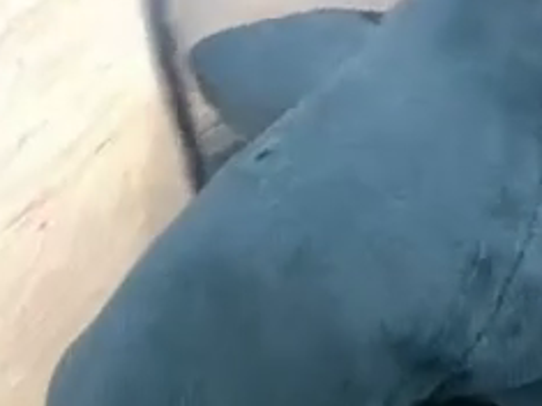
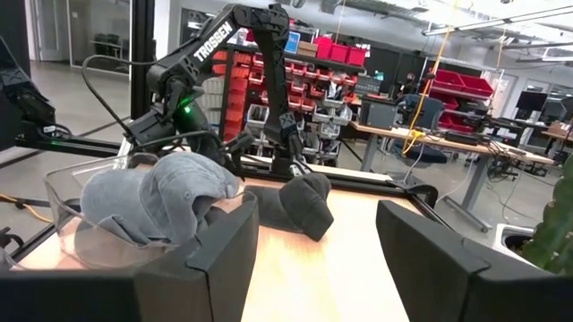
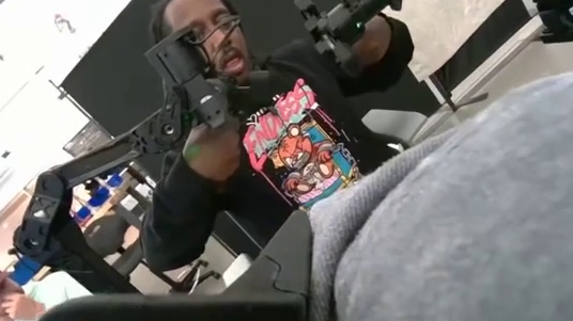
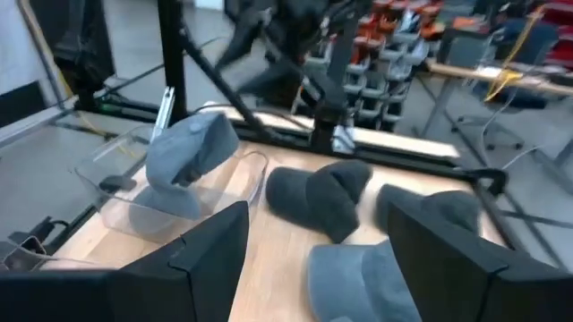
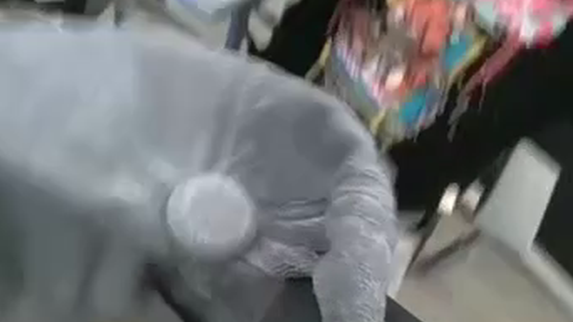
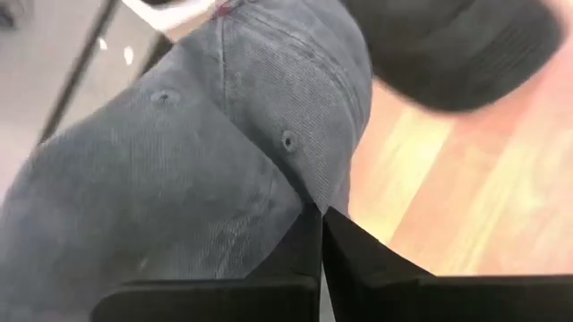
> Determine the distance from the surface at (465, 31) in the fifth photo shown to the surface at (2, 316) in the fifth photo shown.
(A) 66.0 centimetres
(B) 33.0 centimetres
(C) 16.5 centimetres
A
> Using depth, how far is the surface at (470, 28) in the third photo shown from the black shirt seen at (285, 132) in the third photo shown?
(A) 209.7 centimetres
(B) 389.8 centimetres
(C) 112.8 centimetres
A
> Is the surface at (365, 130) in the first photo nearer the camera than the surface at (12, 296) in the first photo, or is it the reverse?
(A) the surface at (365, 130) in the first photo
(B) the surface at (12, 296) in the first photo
A
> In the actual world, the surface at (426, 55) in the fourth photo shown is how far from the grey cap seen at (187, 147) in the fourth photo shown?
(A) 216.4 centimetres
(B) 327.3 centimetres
A
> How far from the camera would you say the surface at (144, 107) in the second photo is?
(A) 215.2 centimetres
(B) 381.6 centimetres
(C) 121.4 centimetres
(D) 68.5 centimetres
D
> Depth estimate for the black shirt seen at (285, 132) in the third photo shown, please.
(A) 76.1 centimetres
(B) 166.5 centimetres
A
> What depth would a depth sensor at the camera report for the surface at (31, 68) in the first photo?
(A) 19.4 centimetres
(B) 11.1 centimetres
A
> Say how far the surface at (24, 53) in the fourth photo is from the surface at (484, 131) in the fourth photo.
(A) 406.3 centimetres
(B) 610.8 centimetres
A
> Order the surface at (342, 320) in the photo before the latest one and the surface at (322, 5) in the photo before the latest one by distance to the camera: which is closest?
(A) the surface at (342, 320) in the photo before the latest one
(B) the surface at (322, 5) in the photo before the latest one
A
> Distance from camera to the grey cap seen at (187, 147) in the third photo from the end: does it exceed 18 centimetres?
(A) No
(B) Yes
B
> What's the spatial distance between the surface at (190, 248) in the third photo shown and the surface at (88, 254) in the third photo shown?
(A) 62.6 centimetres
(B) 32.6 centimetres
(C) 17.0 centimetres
C
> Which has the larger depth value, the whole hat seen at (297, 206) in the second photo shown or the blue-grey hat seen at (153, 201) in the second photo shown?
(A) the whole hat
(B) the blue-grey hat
A
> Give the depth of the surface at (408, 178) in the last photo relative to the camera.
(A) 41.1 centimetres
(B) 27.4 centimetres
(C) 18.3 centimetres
B
